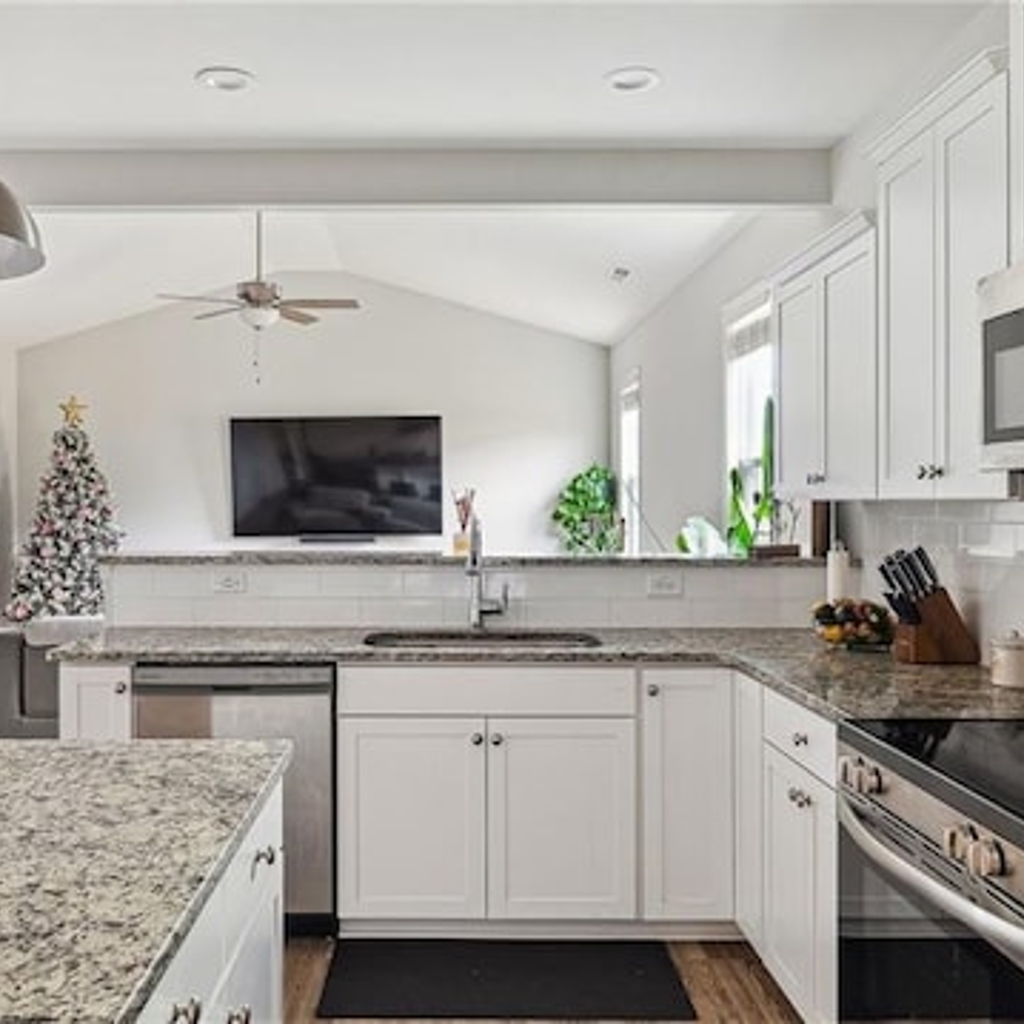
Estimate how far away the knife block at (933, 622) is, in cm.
267.6
